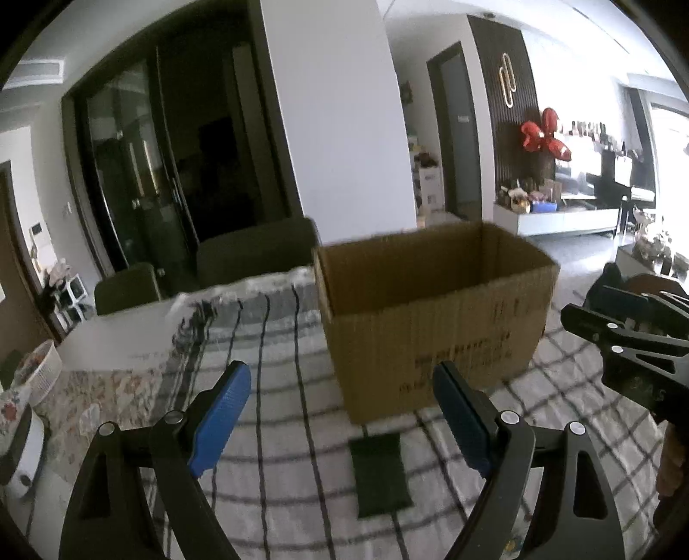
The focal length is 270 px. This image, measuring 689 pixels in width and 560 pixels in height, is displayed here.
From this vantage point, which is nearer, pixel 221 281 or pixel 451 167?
pixel 221 281

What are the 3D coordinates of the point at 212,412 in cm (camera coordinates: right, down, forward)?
(-4.2, 3.9, 7.4)

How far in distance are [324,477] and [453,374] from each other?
202 mm

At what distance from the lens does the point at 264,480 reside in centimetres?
21.5

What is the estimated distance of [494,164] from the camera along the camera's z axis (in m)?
1.909

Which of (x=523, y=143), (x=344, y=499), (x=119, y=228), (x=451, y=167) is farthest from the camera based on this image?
(x=451, y=167)

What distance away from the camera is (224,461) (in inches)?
9.26

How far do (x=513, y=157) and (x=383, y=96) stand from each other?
5.368ft

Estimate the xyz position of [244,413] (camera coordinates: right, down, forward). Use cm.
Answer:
(-12.4, 15.3, 29.6)

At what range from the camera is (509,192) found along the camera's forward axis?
1.817 metres

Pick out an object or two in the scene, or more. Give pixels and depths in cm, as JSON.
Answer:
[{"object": "checked cloth", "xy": [276, 431], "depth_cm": 26.9}, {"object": "dark green packet", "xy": [379, 474], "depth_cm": 20.2}]

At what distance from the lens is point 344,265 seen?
315mm

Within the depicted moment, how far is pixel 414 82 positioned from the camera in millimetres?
2799

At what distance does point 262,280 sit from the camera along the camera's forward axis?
0.617 m

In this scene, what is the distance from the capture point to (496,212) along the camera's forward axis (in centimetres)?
205.5

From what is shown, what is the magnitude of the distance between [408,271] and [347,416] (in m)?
0.193

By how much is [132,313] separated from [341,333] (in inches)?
30.68

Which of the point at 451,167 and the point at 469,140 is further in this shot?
the point at 451,167
